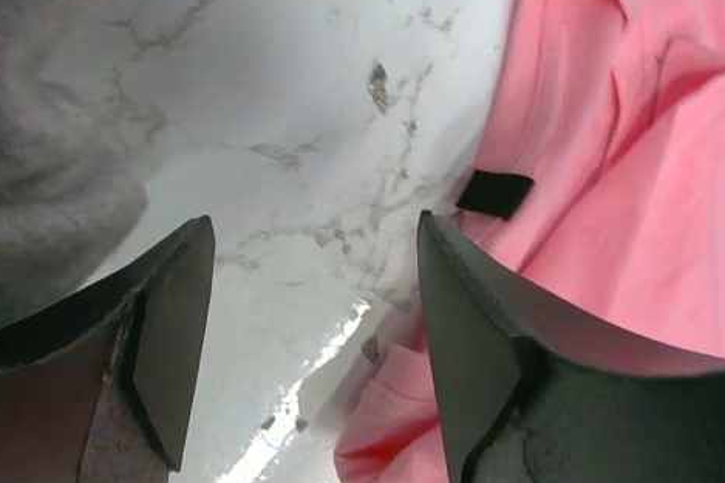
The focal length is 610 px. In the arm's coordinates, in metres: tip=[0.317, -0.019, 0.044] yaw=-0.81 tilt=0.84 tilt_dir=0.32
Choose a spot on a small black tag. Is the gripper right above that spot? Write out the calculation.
Small black tag: at (493, 194)
Going straight down, the gripper lands at: (264, 205)
Gap right in the image ≈ 0.072 m
Gap up in the image ≈ 0.000 m
Image right, in the arm's axes = (cos(yaw), sin(yaw)) = (cos(-0.81), sin(-0.81)) = (0.689, -0.724)
Image up, in the arm's axes = (-sin(yaw), cos(yaw)) = (0.724, 0.689)
Move = gap right × image right + gap up × image up = 0.072 × (0.689, -0.724) + 0.000 × (0.724, 0.689) = (0.050, -0.052) m
New position = tip + move = (0.317, -0.019) + (0.050, -0.052) = (0.367, -0.071) m
Distance to move = √(0.050² + (-0.052)²) = 0.072 m
Lined up (within 0.02 m)? 0.072 ≥ 0.02, so no
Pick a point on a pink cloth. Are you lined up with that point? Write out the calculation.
Pink cloth: at (648, 107)
Going straight down, the gripper lands at: (264, 205)
Gap right in the image ≈ 0.154 m
Gap up in the image ≈ 0.025 m
Image right, in the arm's axes = (cos(yaw), sin(yaw)) = (cos(-0.81), sin(-0.81)) = (0.689, -0.724)
Image up, in the arm's axes = (-sin(yaw), cos(yaw)) = (0.724, 0.689)
Move = gap right × image right + gap up × image up = 0.154 × (0.689, -0.724) + 0.025 × (0.724, 0.689) = (0.124, -0.094) m
New position = tip + move = (0.317, -0.019) + (0.124, -0.094) = (0.441, -0.113) m
Distance to move = √(0.124² + (-0.094)²) = 0.156 m
Lined up (within 0.02 m)? 0.156 ≥ 0.02, so no
